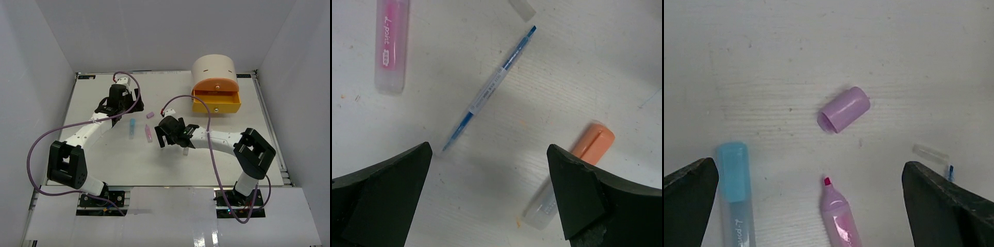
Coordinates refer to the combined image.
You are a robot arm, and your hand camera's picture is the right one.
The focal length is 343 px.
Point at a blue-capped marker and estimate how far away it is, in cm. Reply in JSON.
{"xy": [736, 217], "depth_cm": 26.8}
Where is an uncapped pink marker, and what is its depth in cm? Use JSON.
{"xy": [844, 235], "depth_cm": 28.7}
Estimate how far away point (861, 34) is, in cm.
31.0
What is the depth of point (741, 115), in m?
0.281
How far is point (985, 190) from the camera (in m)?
0.337
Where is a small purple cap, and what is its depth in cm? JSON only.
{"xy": [843, 109], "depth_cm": 28.6}
